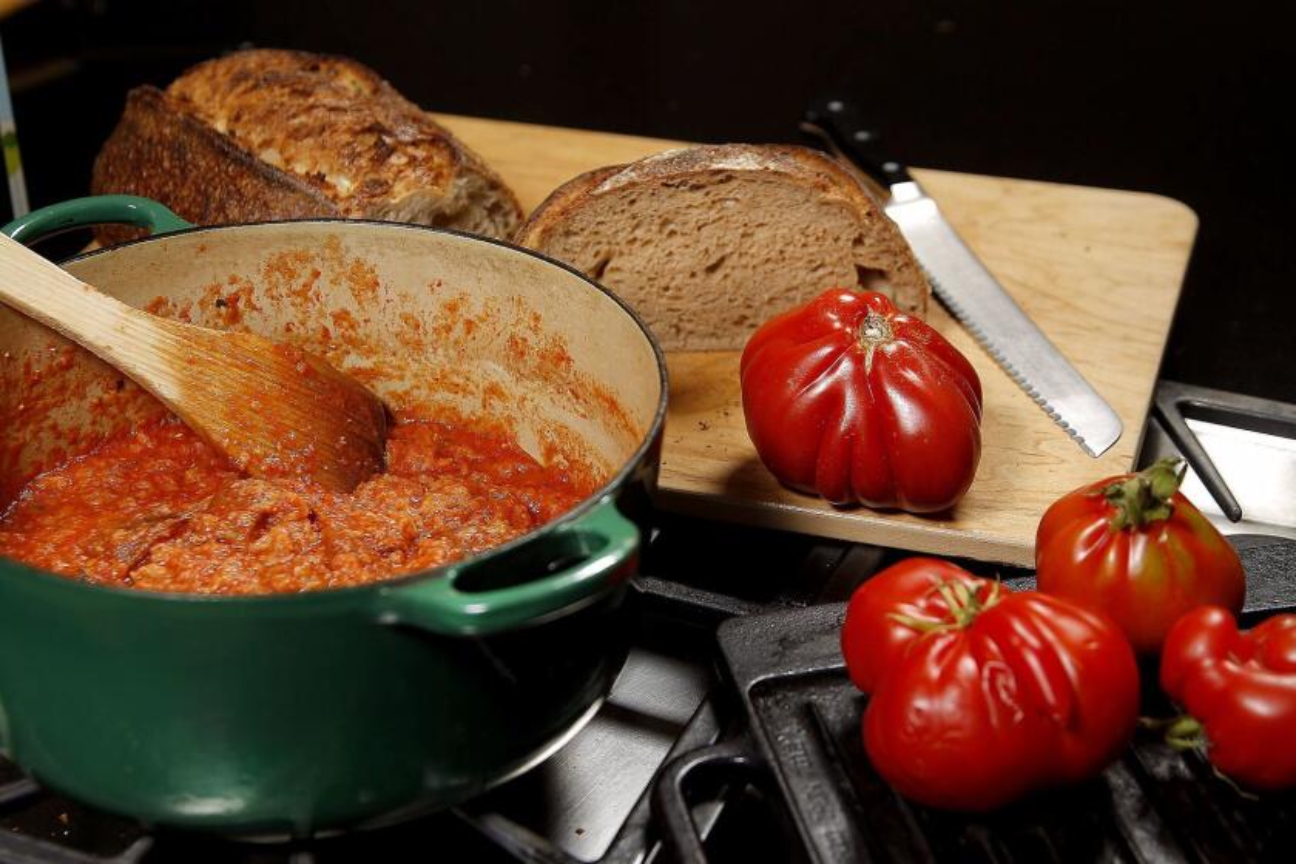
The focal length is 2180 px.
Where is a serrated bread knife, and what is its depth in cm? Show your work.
Position in the image: (971, 287)
Opposite edges: (816, 102), (1107, 448)
Apparent size = sqrt((1107 - 816)**2 + (448 - 102)**2) = 452 px
Actual size ~ 22.0 cm
Distance = focal length * actual size / apparent size = 2180 * 22.0 / 452 = 106.1 cm
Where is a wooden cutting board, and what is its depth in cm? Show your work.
Position in the image: (1025, 247)
Opposite edges: (445, 118), (1154, 364)
Apparent size = sqrt((1154 - 445)**2 + (364 - 118)**2) = 750 px
Actual size ~ 36.3 cm
Distance = focal length * actual size / apparent size = 2180 * 36.3 / 750 = 105.5 cm
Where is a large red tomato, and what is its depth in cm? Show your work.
Position in the image: (985, 685)
Opposite edges: (843, 645), (1133, 729)
Apparent size = sqrt((1133 - 843)**2 + (729 - 645)**2) = 302 px
Actual size ~ 10.2 cm
Distance = focal length * actual size / apparent size = 2180 * 10.2 / 302 = 73.6 cm
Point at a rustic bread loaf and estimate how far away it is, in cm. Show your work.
Position in the image: (297, 148)
Opposite edges: (118, 127), (516, 198)
Apparent size = sqrt((516 - 118)**2 + (198 - 127)**2) = 404 px
Actual size ~ 19.9 cm
Distance = focal length * actual size / apparent size = 2180 * 19.9 / 404 = 107.4 cm
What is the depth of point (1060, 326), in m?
1.064
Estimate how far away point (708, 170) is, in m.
1.023
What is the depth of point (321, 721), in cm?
71.9
